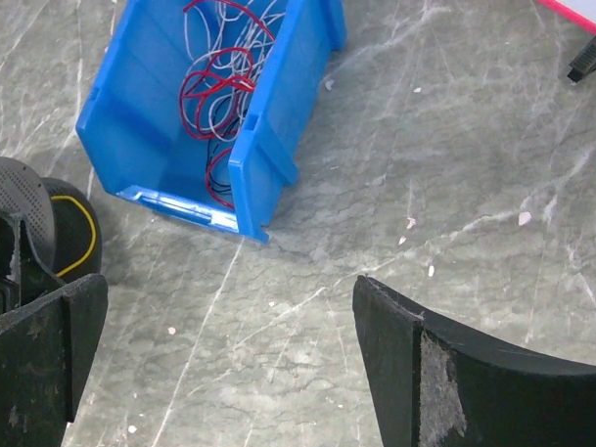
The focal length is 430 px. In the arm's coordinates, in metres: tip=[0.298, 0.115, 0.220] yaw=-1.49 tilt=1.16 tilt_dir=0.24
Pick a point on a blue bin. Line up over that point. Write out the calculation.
Blue bin: pixel (147, 156)
Spot straight below the gripper: (332, 320)
Offset right in the image ≈ -0.160 m
Offset up in the image ≈ 0.152 m
Image right, in the arm's axes = (cos(yaw), sin(yaw)) = (cos(-1.49), sin(-1.49)) = (0.081, -0.997)
Image up, in the arm's axes = (-sin(yaw), cos(yaw)) = (0.997, 0.081)
Move = offset right × image right + offset up × image up = -0.160 × (0.081, -0.997) + 0.152 × (0.997, 0.081) = (0.139, 0.172) m
New position = tip + move = (0.298, 0.115) + (0.139, 0.172) = (0.437, 0.287) m
Distance to move = √(0.139² + 0.172²) = 0.221 m
Lined up to begin with (within 0.02 m)? 0.221 ≥ 0.02, so no
